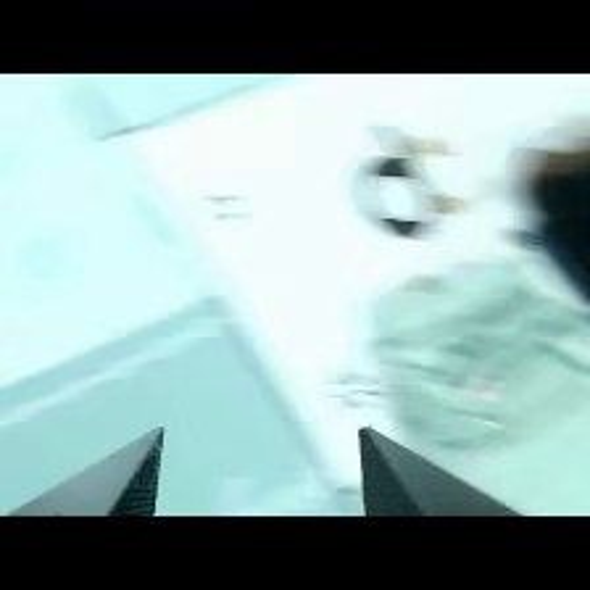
Identify the one closer to the camera: the spot at pixel (501, 204) or the spot at pixel (122, 330). -> the spot at pixel (122, 330)
Given 0.9 metres, is the spot at pixel (122, 285) nearer the camera than that? Return a boolean. -> true
How far away does the spot at pixel (346, 109) sit from the point where this was shot? Give it in meters. -> around 0.494 metres
Give me the direct distance from the spot at pixel (520, 367) to the spot at pixel (501, 204). Give it in meters. -> around 0.142 metres
How far is the spot at pixel (435, 454) from me, looking through this camera? Give it in meters. -> around 0.437 metres
What distance is the spot at pixel (262, 475) from the camera at? Give it in meters. -> around 0.412 metres
Estimate the distance between the camera and the spot at pixel (520, 367). Give it in meters. -> around 0.471 metres
